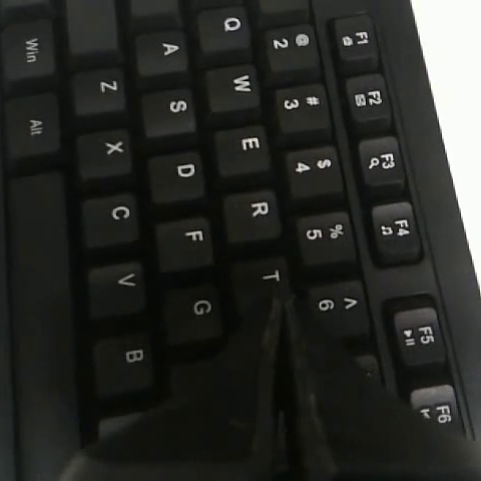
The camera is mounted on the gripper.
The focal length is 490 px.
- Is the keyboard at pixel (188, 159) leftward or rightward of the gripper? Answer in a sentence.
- The keyboard lies to the gripper's left.
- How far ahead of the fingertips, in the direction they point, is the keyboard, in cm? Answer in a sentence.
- Projected onto the approach axis, the distance from the fingertips to the keyboard comes to 3.7 centimeters.
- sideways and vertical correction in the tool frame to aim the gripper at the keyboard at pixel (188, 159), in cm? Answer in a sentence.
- Aligning the claw with the keyboard at pixel (188, 159) in the gripper's own frame takes 2.6 centimeters to the left and 4.1 centimeters up.
